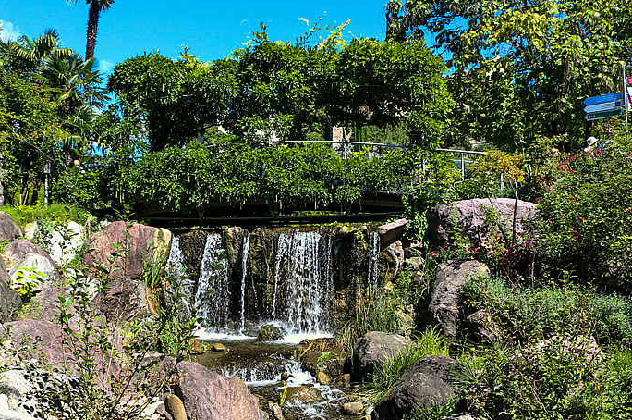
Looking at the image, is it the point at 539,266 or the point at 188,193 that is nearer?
the point at 539,266

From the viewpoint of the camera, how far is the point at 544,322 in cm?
513

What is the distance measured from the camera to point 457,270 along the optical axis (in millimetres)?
9549

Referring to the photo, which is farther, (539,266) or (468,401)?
(539,266)

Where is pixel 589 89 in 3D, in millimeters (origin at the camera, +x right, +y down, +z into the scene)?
(8534, -3743, 15851)

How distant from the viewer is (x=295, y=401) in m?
7.54

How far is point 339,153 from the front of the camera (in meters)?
16.3

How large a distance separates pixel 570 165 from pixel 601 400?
21.3 ft

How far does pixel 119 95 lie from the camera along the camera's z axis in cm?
1823

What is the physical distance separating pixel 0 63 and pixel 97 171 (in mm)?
7026

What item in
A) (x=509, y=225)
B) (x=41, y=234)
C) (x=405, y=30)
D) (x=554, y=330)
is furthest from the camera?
(x=405, y=30)

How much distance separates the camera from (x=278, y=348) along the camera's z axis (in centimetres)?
1028

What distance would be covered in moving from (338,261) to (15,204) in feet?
48.4

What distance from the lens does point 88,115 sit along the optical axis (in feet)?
70.9

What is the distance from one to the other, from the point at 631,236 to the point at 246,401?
19.9 feet

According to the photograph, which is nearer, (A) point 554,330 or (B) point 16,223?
(A) point 554,330

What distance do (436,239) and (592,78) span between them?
8702 mm

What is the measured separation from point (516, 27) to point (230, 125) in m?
10.0

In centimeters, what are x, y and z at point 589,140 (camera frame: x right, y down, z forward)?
(728, -185, 1350)

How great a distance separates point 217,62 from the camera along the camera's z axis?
1819 centimetres

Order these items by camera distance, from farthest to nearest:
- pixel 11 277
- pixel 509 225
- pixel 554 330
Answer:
pixel 509 225 > pixel 11 277 > pixel 554 330

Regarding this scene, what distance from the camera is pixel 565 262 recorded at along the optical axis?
8838mm

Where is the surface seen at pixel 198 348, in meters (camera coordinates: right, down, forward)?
(-2.36, 2.77, 9.90)
